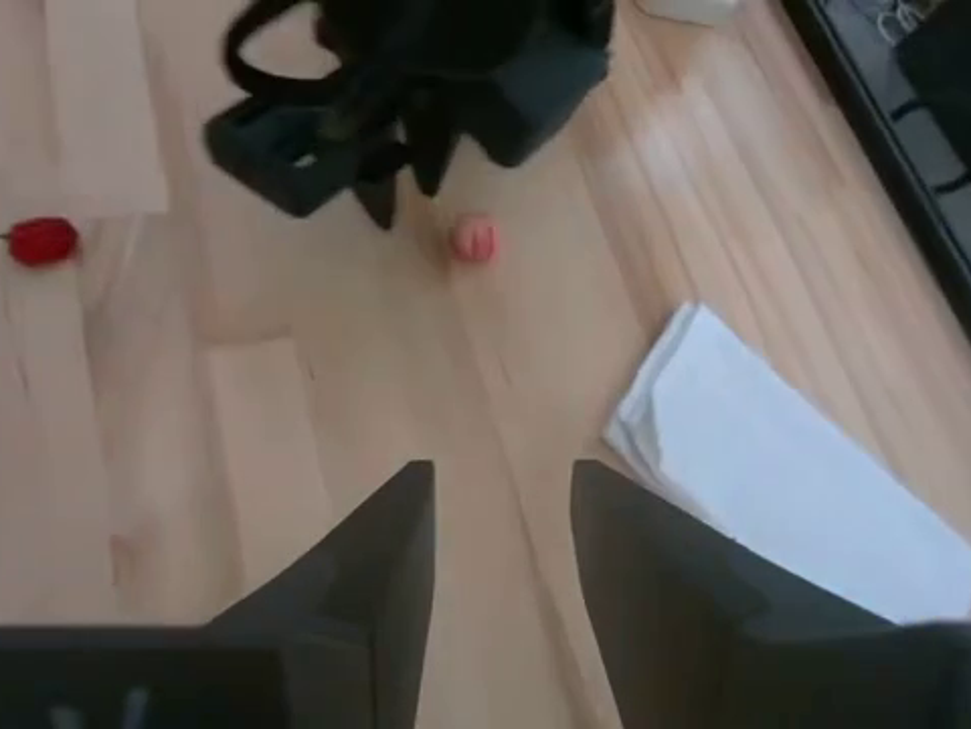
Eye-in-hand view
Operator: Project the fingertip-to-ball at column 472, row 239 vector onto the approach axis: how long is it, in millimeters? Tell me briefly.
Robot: About 283mm along the axis.
